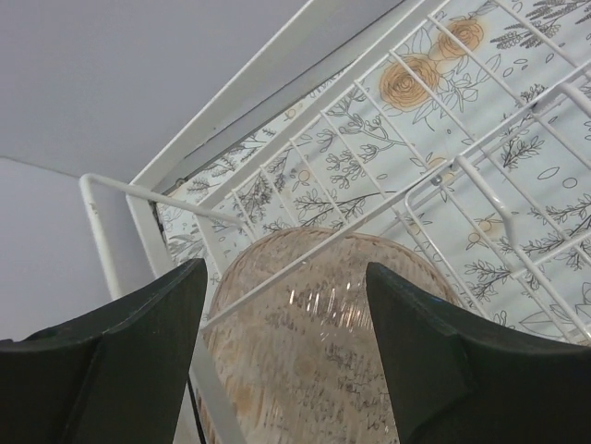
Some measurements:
The photo places pixel column 537, row 301 at a depth of 0.189 metres.
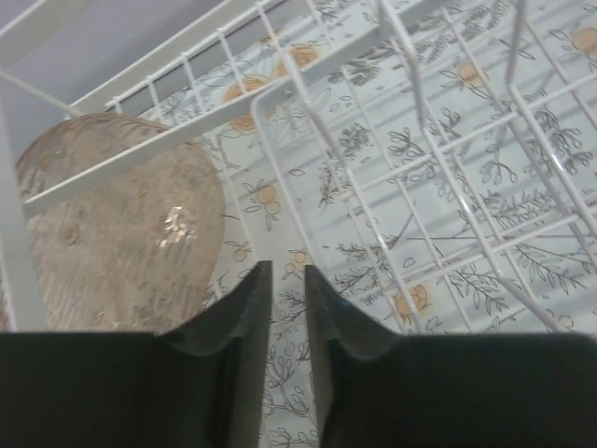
The photo places pixel column 144, row 114 at a depth of 0.274 metres.
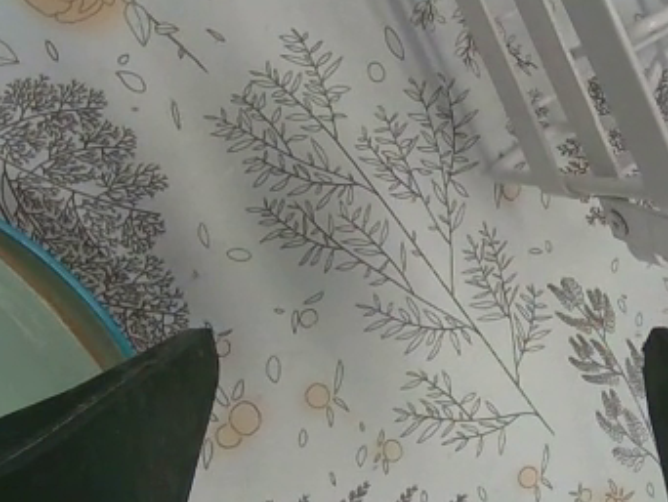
The photo places pixel column 633, row 239 at a depth of 0.195 metres.
